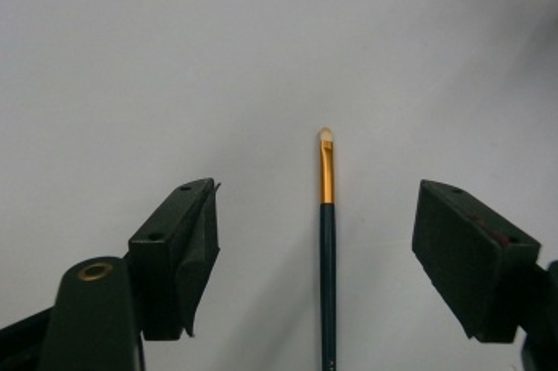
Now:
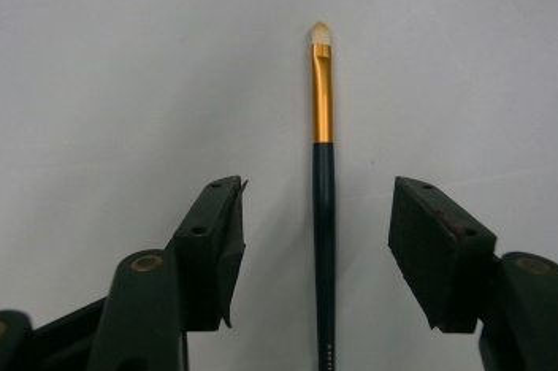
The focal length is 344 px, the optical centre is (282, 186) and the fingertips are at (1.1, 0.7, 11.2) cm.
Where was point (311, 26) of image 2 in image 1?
[320, 129]
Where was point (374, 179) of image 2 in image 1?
[365, 233]
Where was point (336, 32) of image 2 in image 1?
[337, 133]
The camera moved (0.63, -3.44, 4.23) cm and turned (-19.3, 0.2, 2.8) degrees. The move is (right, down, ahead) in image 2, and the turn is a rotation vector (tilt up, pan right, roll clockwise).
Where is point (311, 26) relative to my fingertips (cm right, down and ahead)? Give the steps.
In image 1: (320, 129)
Lens distortion: small
Corrected for the turn = (320, 129) rotated by (19.3, -0.2, -2.8) degrees = (317, -4)
Shift in y = -4 - 26 = -30 px
Pixels from centre = -4 - 186 = -190 px
Depth = (focal length · move down - pixels from centre · move ahead) / shift = (344 · (-3.44) - (-190) · 4.23) / (-30) = (-1183.36 - (-803.7)) / (-30) = -379.66 / (-30) = 12.7 cm
Right of the camera = (x - centre x) · depth / focal length = (311 - 282) · 12.7 / 344 = 1.1 cm
Down from the camera = (y - centre y) · depth / focal length = (26 - 186) · 12.7 / 344 = -5.9 cm
Offset = (right, down, depth) - fingertips = (1.1, -5.9, 12.7) - (1.1, 0.7, 11.2) = (0.0, -6.6, 1.5) cm
Between the fingers? no
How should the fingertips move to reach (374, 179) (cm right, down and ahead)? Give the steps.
In image 1: (365, 233)
Lens distortion: small
Corrected for the turn = (365, 233) rotated by (19.3, -0.2, -2.8) degrees = (364, 112)
Shift in y = 112 - 179 = -67 px
Pixels from centre = 112 - 186 = -74 px
Depth = (focal length · move down - pixels from centre · move ahead) / shift = (344 · (-3.44) - (-74) · 4.23) / (-67) = (-1183.36 - (-313.02)) / (-67) = -870.34 / (-67) = 13.0 cm
Right of the camera = (x - centre x) · depth / focal length = (374 - 282) · 13.0 / 344 = 3.5 cm
Down from the camera = (y - centre y) · depth / focal length = (179 - 186) · 13.0 / 344 = -0.3 cm
Offset = (right, down, depth) - fingertips = (3.5, -0.3, 13.0) - (1.1, 0.7, 11.2) = (2.4, -1.0, 1.8) cm
Between the fingers? no
